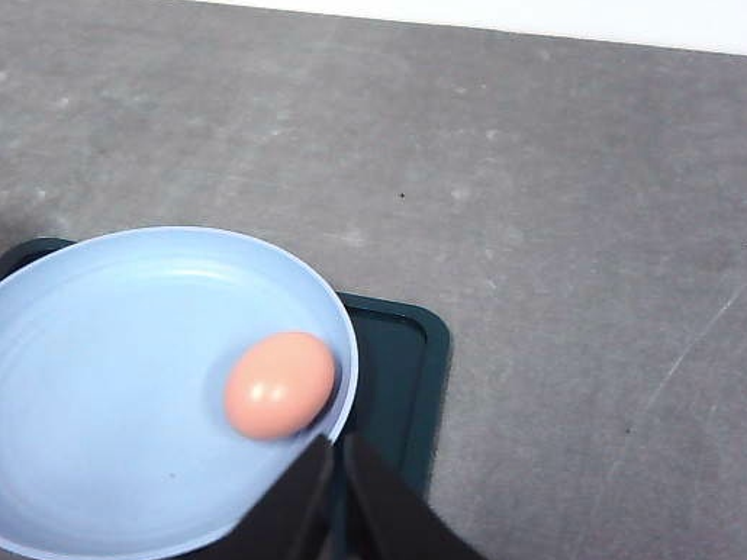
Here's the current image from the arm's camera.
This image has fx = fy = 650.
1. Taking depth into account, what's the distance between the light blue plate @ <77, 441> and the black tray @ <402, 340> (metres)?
Approximately 0.171 m
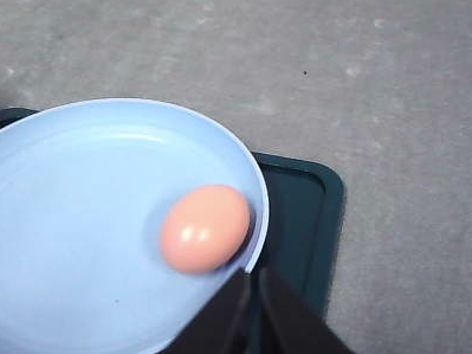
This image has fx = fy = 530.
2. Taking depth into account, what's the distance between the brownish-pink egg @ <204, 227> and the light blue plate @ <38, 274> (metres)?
Approximately 0.103 m
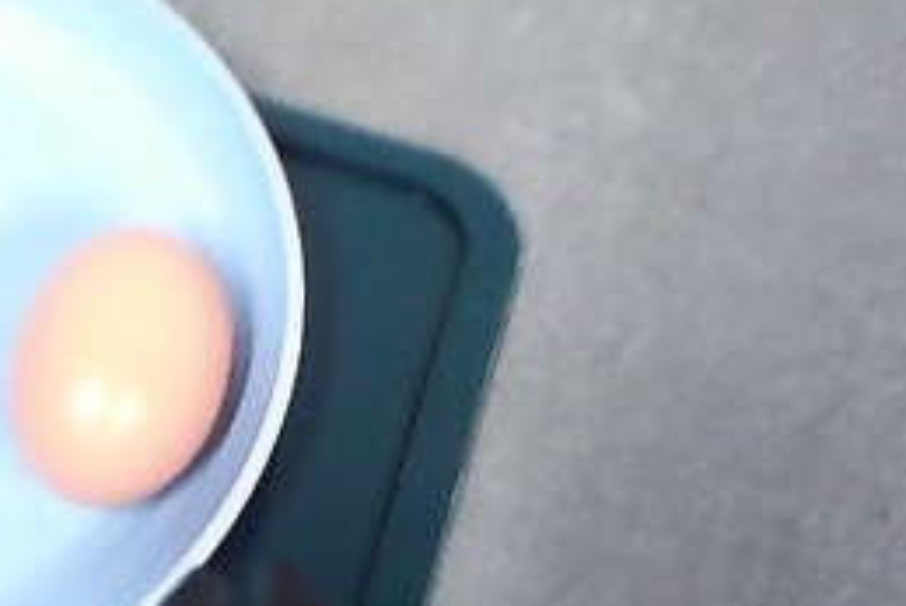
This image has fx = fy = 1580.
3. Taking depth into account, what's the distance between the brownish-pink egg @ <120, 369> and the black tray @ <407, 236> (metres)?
Approximately 0.096 m
